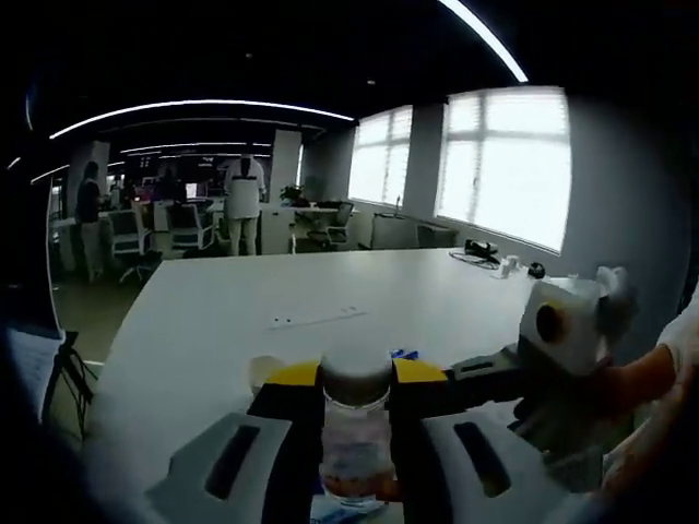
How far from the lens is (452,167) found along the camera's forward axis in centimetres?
268.7

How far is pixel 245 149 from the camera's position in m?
5.071

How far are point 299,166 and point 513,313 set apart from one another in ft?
20.382

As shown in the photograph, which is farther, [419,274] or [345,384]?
[419,274]

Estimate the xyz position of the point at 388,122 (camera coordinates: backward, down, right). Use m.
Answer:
(-3.675, -2.509, 0.588)

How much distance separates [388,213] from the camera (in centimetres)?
377.5

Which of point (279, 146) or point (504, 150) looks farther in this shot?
point (279, 146)

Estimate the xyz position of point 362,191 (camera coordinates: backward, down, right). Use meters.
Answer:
(-4.500, -1.363, 0.116)

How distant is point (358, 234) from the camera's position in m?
4.259

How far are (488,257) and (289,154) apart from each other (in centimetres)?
553.6

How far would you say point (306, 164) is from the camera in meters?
6.199

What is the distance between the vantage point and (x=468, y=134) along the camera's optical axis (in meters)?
2.379

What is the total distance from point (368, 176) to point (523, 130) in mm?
3038

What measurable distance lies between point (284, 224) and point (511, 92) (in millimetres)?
3613

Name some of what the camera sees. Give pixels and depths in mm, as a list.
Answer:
- thin white strip (317, 318): 607 mm
- paper cup (262, 370): 299 mm
- white table (273, 295): 699 mm
- bottle (356, 441): 266 mm

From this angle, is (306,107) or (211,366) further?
(306,107)

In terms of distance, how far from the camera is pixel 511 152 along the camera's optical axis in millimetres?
1907

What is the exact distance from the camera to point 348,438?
271 mm
